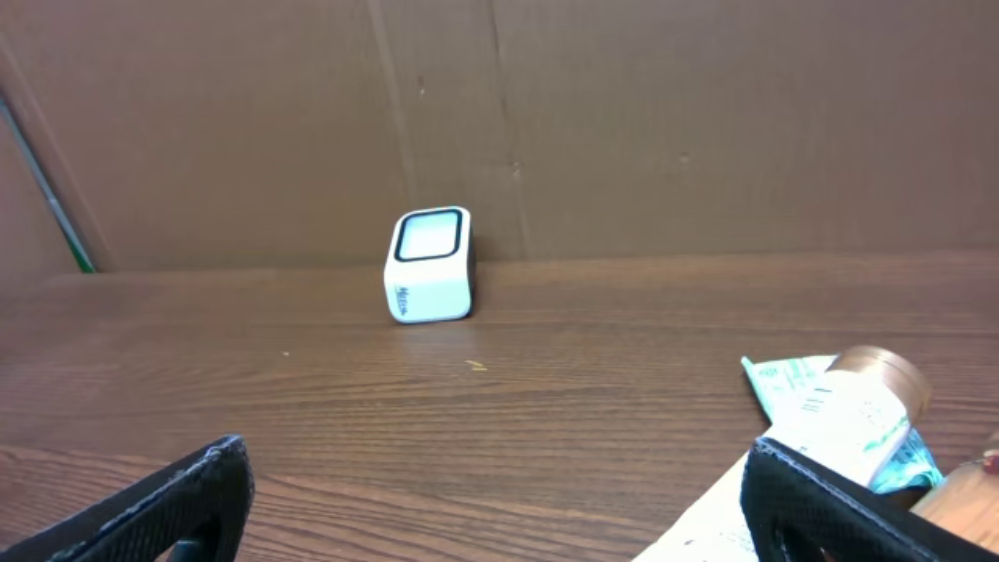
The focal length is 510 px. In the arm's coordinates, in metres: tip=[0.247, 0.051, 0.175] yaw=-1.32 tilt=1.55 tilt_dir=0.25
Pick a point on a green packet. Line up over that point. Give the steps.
Green packet: pixel (782, 380)
Where the gripper would land: below the picture
Gap right in the picture ≈ 0.177 m
Gap up in the picture ≈ 0.217 m
Picture right, in the arm's axes = (cos(yaw), sin(yaw)) = (cos(-1.32), sin(-1.32)) = (0.248, -0.969)
Picture up, in the arm's axes = (-sin(yaw), cos(yaw)) = (0.969, 0.248)
Move = gap right × picture right + gap up × picture up = 0.177 × (0.248, -0.969) + 0.217 × (0.969, 0.248) = (0.254, -0.118) m
New position = tip + move = (0.247, 0.051) + (0.254, -0.118) = (0.501, -0.067) m
Distance to move = √(0.254² + (-0.118)²) = 0.280 m
Already lined up (within 0.02 m)? 0.280 ≥ 0.02, so no
